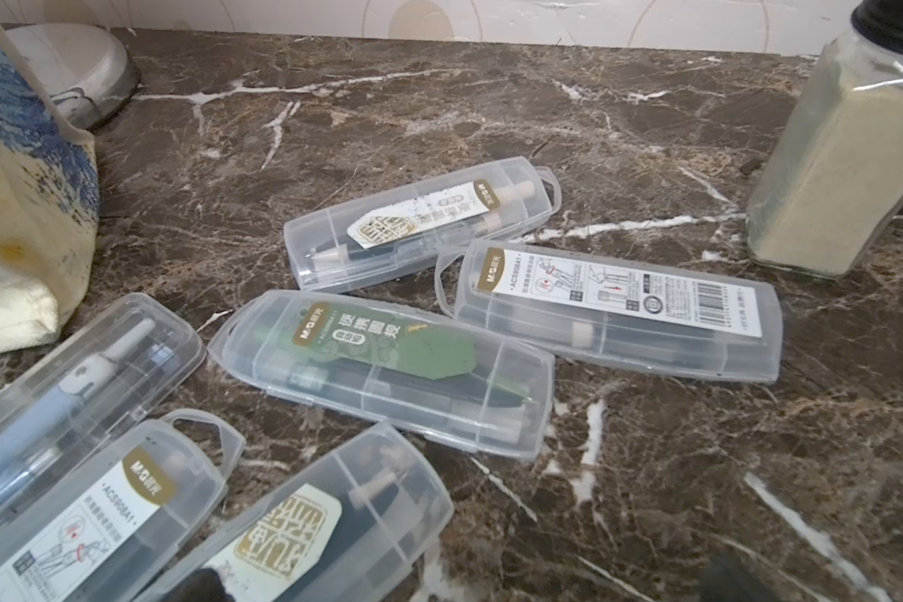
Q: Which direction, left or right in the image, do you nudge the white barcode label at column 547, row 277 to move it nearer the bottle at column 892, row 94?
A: right
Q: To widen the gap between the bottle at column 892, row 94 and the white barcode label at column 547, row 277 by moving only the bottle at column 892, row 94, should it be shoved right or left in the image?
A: right
